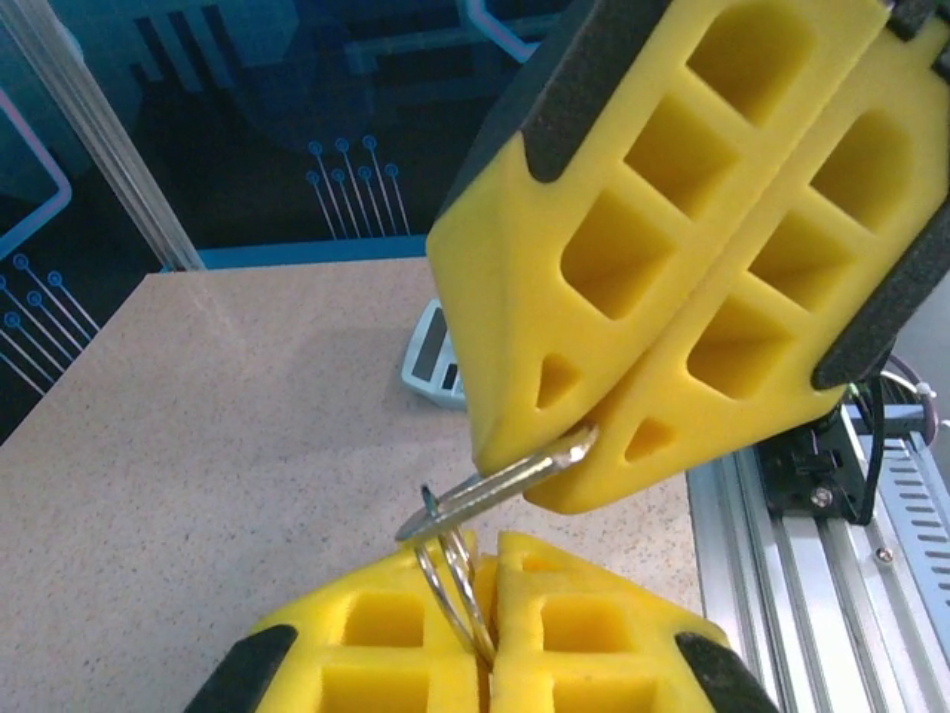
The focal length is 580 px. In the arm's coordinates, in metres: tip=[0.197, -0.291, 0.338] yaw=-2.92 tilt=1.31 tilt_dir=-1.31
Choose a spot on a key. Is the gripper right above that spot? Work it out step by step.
Key: pixel (502, 479)
Where the gripper would land: (482, 568)
Offset right in the picture: about 0.007 m
Offset up in the picture: about -0.005 m (measured parallel to the ground, though from here the point appears above the landing spot)
Picture right, in the arm's axes = (cos(yaw), sin(yaw)) = (cos(-2.92), sin(-2.92)) = (-0.976, -0.220)
Picture up, in the arm's axes = (-sin(yaw), cos(yaw)) = (0.220, -0.976)
Move = offset right * picture right + offset up * picture up = 0.007 * (-0.976, -0.220) + (-0.005) * (0.220, -0.976) = (-0.008, 0.003) m
Target = tip + move = (0.197, -0.291) + (-0.008, 0.003) = (0.189, -0.288) m
Length of the move = sqrt((-0.008)^2 + 0.003^2) = 0.009 m
Lined up (within 0.02 m)? 0.009 < 0.02, so yes
